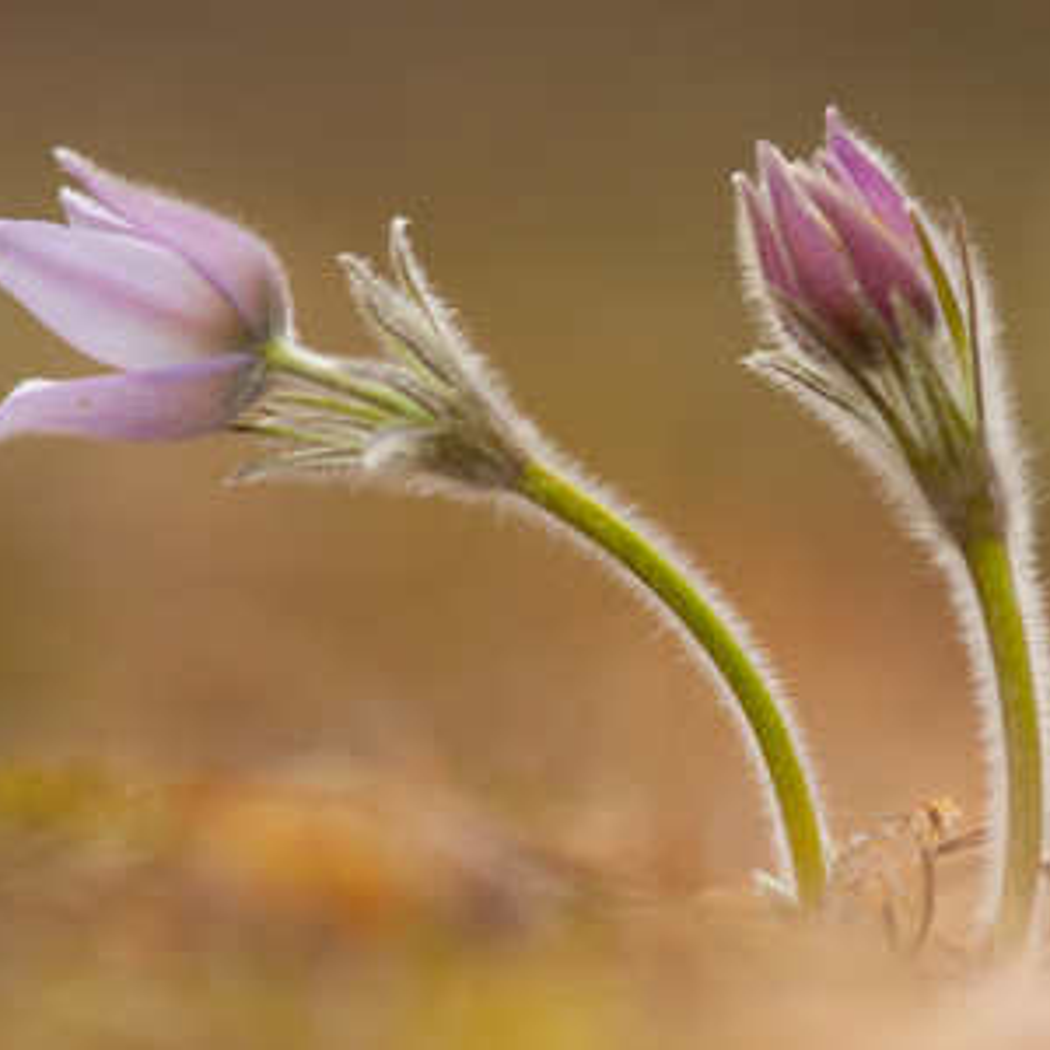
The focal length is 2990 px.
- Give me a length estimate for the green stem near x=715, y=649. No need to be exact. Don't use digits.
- fifty-six millimetres
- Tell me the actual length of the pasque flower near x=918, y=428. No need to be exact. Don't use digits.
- ninety-two millimetres
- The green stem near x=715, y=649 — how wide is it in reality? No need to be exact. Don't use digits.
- three millimetres
